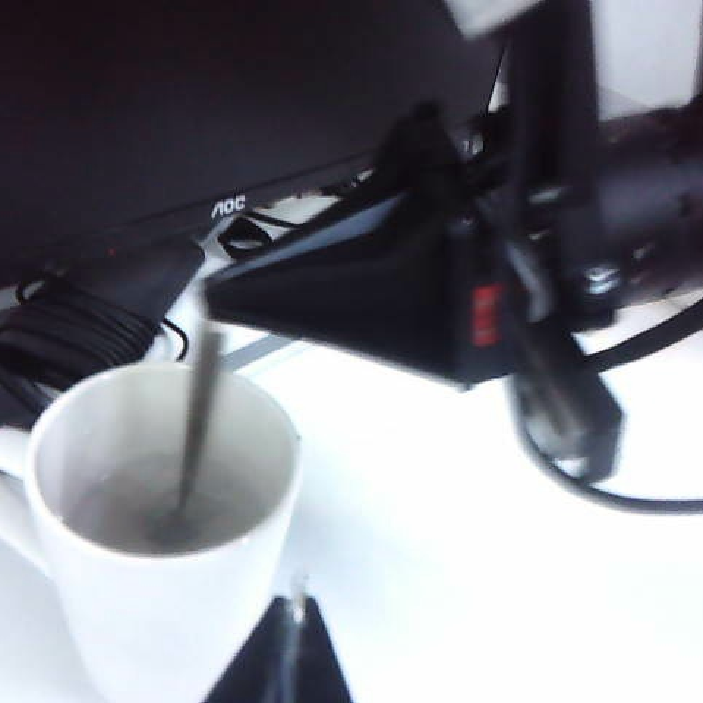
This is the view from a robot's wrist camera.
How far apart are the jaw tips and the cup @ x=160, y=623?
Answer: The gap is 13 cm.
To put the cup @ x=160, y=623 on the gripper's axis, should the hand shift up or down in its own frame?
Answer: Go down.
